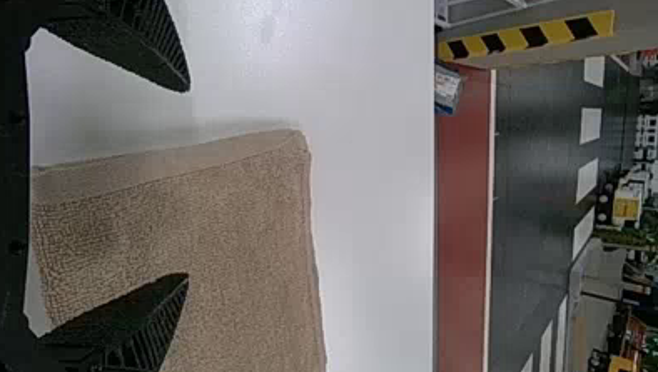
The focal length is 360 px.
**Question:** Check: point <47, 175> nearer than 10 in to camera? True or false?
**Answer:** true

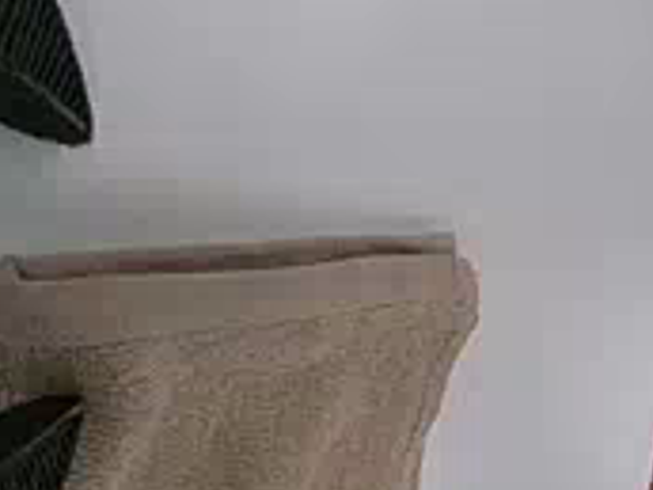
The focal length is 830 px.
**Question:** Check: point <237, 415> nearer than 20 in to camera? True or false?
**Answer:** true

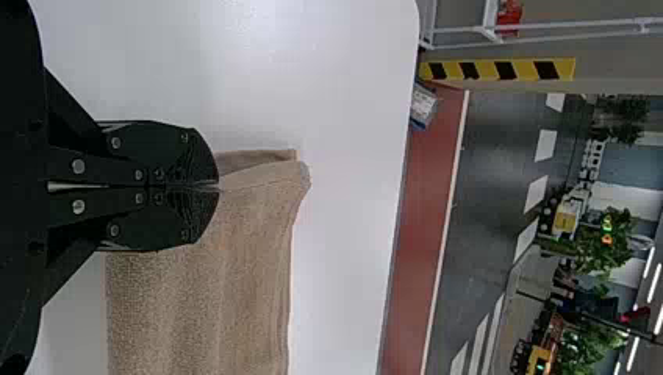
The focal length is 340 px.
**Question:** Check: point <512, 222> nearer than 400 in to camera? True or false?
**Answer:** true

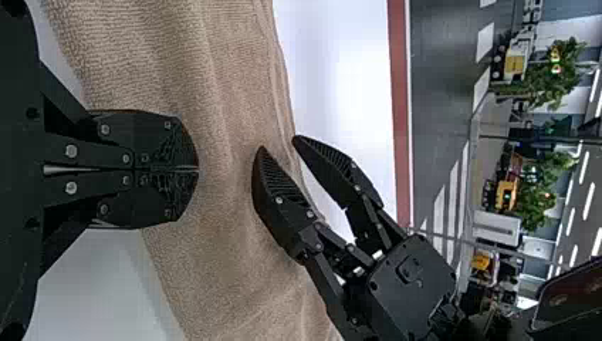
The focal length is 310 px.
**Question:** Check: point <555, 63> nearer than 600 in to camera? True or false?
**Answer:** true

